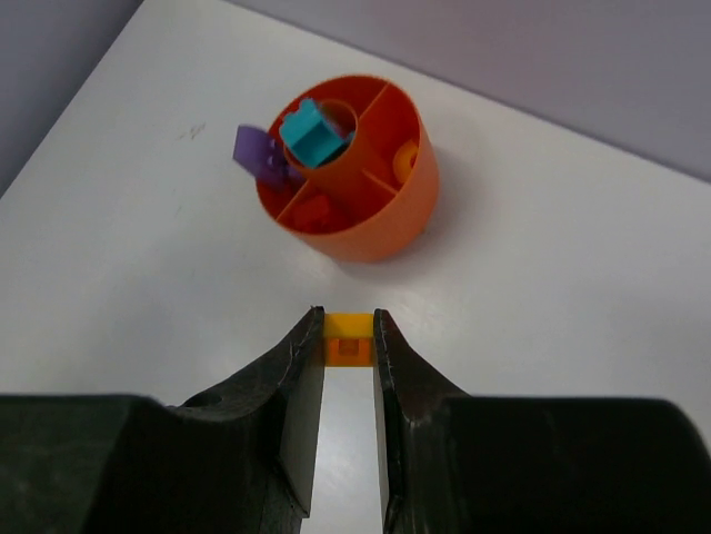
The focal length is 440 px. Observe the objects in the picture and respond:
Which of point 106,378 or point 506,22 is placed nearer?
point 506,22

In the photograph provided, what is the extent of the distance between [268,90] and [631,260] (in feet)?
1.385

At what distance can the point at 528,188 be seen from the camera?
391 mm

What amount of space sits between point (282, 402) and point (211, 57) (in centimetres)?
59.9

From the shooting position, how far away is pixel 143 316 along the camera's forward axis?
0.485 meters

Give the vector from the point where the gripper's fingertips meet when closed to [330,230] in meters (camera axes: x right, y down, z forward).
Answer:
(-0.022, -0.045, 0.200)

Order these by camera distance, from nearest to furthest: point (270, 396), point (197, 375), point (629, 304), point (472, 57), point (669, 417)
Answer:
point (669, 417) → point (270, 396) → point (629, 304) → point (472, 57) → point (197, 375)

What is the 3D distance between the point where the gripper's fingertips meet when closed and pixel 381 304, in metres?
0.257

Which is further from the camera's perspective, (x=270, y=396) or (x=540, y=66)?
(x=540, y=66)

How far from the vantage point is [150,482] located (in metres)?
0.032

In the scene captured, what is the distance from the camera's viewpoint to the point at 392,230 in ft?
1.126

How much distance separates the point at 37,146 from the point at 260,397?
79.1cm

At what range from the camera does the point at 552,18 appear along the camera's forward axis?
0.985ft

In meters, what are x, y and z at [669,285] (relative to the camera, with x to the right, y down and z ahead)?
(0.237, 0.016, 0.337)

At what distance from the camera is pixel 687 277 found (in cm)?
33.5

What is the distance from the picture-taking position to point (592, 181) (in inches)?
14.78

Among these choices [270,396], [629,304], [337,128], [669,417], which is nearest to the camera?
[669,417]

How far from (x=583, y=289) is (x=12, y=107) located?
2.536 feet

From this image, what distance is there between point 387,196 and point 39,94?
611 millimetres

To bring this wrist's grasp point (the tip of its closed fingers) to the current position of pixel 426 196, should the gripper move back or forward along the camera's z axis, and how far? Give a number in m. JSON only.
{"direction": "forward", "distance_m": 0.202}

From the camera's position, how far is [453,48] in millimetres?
394

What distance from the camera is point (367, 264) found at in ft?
1.375

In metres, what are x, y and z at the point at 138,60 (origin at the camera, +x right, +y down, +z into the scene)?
(-0.319, -0.287, 0.608)

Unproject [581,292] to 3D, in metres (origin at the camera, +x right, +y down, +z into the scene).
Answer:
(0.177, 0.022, 0.355)

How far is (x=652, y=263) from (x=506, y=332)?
127 millimetres

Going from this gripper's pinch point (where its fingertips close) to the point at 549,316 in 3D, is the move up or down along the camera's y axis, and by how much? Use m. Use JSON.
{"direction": "down", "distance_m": 0.024}

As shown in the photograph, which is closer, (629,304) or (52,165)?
(629,304)
